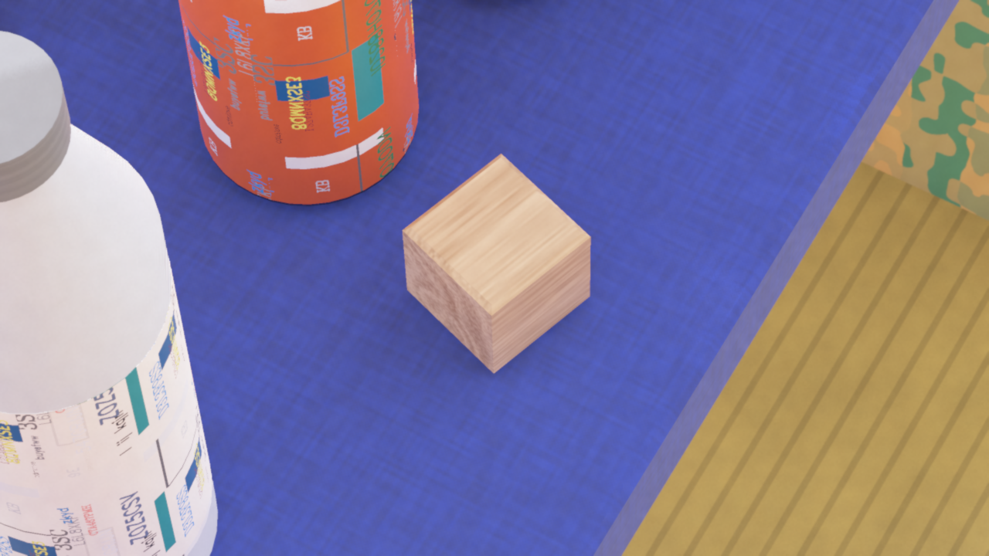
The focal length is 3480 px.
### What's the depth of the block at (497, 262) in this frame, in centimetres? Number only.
79.3

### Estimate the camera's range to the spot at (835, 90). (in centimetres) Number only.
85.0

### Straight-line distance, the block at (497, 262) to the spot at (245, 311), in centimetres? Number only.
6.8

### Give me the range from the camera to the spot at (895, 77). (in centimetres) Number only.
86.5

